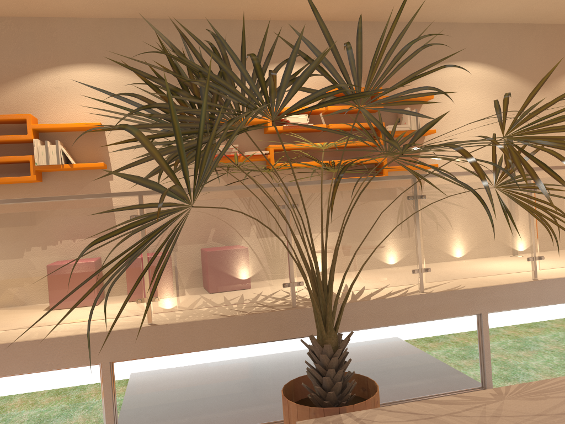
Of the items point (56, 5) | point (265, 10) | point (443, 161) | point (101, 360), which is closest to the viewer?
point (101, 360)

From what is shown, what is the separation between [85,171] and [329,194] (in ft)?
8.15

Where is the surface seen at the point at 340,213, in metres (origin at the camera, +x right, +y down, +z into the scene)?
(0.42, 0.01, 3.56)

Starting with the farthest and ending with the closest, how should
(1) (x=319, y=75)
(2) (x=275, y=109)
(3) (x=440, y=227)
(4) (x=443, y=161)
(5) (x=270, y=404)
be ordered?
(4) (x=443, y=161) → (3) (x=440, y=227) → (5) (x=270, y=404) → (1) (x=319, y=75) → (2) (x=275, y=109)

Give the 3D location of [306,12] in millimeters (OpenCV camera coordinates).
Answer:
(235, -1949, 4794)

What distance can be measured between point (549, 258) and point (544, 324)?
534 millimetres

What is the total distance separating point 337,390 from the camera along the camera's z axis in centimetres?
276

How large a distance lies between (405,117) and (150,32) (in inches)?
104

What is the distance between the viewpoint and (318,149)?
4.97 m

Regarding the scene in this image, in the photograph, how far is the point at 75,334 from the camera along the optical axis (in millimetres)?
3163

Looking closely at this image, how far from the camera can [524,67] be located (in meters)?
5.54

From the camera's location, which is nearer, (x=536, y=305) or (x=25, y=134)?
(x=536, y=305)

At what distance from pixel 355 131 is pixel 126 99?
323 cm

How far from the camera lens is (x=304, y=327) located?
3463 millimetres

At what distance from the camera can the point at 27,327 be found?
10.2 ft

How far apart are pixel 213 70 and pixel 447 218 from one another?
2624mm

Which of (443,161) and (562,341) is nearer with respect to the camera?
(562,341)

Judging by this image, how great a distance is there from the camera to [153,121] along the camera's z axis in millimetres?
2408

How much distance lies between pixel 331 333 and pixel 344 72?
4.74 ft

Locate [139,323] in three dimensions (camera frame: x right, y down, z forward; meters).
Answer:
(-0.98, 0.76, 3.36)

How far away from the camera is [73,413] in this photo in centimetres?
317

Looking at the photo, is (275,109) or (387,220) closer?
(275,109)

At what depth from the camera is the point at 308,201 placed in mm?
3506
